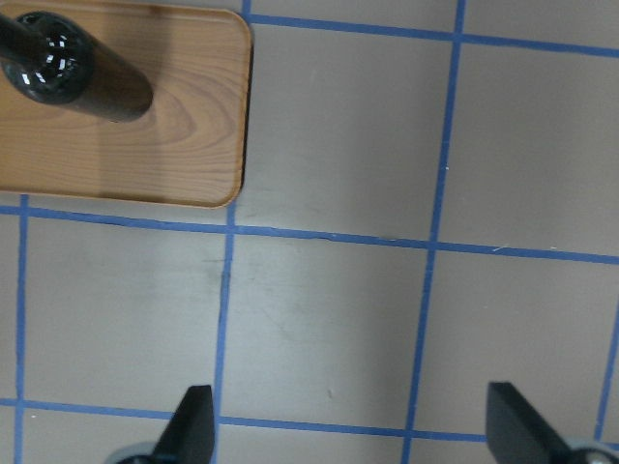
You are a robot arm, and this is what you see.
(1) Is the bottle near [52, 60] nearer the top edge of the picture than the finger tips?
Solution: yes
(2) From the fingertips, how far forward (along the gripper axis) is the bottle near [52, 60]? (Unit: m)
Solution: 0.191
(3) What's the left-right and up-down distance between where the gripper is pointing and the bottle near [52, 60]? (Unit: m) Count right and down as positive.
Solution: [-0.206, -0.168]
